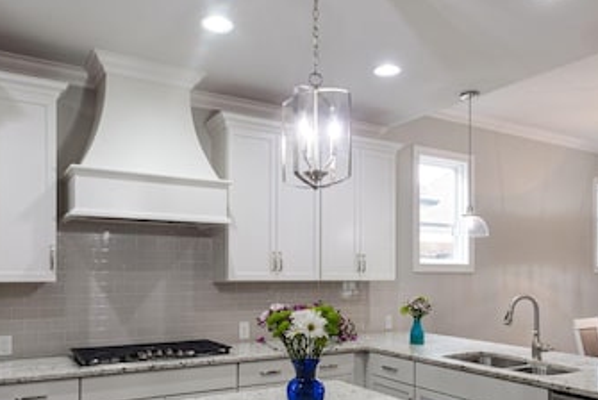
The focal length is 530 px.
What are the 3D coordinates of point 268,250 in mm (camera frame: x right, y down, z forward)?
(-216, 374, 3740)

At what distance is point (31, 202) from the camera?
298 cm

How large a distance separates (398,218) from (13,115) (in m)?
3.10

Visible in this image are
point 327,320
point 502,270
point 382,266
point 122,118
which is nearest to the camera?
point 327,320

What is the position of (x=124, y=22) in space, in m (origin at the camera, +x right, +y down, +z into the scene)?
(-0.90, -0.90, 2.84)

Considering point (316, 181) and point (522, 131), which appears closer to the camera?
point (316, 181)

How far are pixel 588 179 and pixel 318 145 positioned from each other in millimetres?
5606

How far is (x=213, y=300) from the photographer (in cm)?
380

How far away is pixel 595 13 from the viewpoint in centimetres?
275

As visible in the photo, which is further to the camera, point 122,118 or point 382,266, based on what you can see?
point 382,266

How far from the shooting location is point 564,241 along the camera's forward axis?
19.7 ft

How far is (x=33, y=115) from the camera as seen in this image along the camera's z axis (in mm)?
3040

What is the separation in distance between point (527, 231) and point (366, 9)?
381cm

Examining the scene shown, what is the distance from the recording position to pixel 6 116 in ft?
9.72

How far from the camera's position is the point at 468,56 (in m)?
3.30

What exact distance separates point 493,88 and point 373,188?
112 cm

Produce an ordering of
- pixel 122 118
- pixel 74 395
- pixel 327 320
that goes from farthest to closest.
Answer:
1. pixel 122 118
2. pixel 74 395
3. pixel 327 320

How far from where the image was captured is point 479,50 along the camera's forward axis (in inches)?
127

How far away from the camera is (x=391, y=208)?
172 inches

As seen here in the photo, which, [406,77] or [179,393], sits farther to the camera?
[406,77]

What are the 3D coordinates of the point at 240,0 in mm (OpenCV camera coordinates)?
(-282, -932, 2642)

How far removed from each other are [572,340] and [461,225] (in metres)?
2.68

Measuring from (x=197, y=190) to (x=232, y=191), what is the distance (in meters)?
0.34
